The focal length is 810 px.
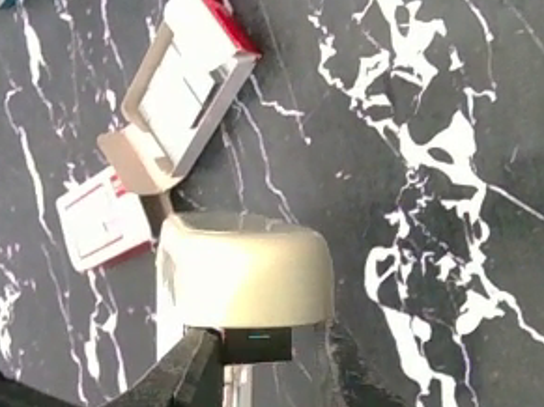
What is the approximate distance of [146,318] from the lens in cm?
38.7

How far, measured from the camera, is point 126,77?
361 millimetres

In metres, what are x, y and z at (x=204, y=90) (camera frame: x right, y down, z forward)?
(-0.025, -0.042, 0.305)

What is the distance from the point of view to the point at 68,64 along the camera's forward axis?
0.394 metres

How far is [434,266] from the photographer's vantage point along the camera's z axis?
258 millimetres

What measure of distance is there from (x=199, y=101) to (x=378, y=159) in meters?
0.079

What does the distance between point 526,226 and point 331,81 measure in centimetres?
8.4

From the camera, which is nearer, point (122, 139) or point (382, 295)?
point (382, 295)

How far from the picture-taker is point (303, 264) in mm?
142

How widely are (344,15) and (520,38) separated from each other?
6.4cm

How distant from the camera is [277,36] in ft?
0.949

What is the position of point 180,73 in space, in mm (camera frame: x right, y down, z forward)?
(-35, -49, 315)

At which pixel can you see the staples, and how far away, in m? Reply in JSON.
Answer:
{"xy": [187, 88], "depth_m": 0.313}

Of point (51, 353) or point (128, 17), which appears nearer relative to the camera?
point (128, 17)

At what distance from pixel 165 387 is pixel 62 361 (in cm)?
37.1

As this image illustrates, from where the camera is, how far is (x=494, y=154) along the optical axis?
235 mm

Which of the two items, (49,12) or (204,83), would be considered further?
(49,12)

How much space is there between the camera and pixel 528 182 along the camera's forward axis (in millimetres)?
229
